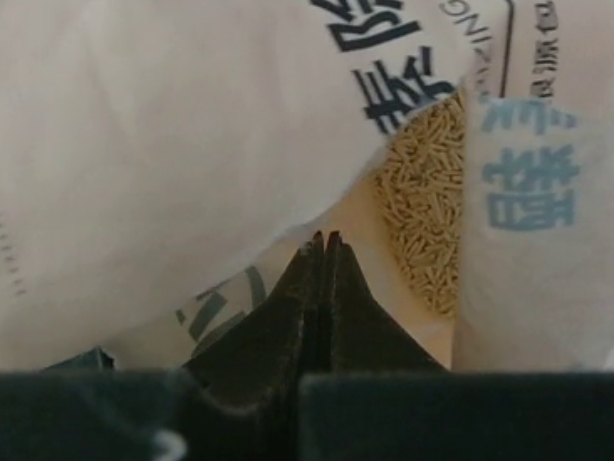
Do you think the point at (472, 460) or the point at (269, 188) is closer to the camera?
point at (472, 460)
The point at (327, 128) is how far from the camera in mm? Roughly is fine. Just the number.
80
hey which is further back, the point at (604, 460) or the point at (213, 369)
point at (213, 369)
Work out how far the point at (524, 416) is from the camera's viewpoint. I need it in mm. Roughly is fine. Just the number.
33
